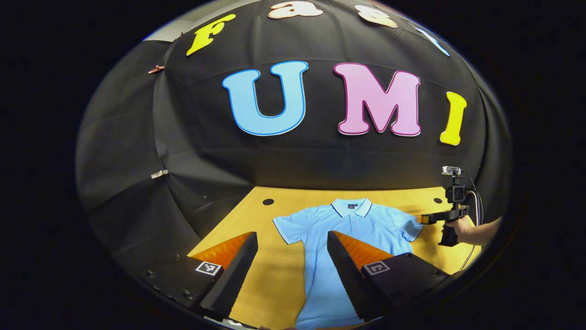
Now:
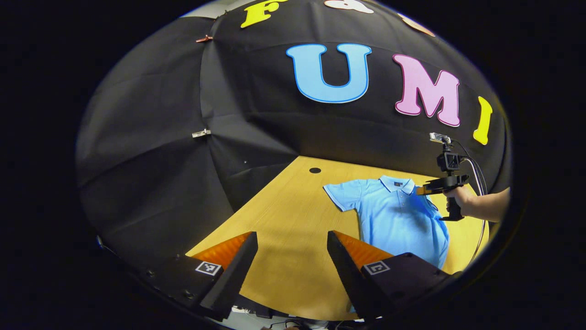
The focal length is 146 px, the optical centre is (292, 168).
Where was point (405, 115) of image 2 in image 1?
[351, 136]
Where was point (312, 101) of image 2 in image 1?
[251, 135]
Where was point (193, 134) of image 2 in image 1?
[152, 176]
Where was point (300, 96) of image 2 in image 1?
[240, 131]
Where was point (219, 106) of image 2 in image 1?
[173, 144]
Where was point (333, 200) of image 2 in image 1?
[280, 233]
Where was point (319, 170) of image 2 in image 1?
[272, 201]
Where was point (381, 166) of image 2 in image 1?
[337, 189]
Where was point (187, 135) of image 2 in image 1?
[147, 176]
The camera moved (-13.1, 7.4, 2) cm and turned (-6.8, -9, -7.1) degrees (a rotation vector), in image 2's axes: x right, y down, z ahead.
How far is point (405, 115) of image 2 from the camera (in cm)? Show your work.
Same point in image 1: (351, 136)
Lens distortion: too large to triangulate
Estimated depth ≈ 41.6 cm
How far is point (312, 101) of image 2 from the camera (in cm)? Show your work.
Same point in image 1: (251, 135)
Lens distortion: too large to triangulate
Estimated depth ≈ 53.9 cm
